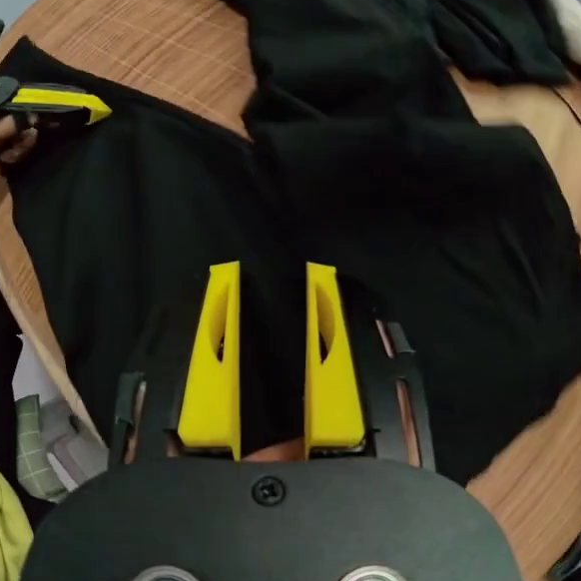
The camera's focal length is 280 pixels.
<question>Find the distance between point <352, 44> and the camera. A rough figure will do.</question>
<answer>20 cm</answer>
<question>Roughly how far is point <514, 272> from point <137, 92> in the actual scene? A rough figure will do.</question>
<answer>44 cm</answer>
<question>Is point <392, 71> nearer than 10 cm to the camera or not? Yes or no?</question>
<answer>No</answer>
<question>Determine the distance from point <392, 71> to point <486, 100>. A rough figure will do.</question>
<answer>15 cm</answer>
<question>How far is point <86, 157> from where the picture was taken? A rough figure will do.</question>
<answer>23 cm</answer>
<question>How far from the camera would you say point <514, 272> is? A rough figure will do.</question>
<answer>21 cm</answer>
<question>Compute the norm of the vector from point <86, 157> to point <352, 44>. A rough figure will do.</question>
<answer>30 cm</answer>
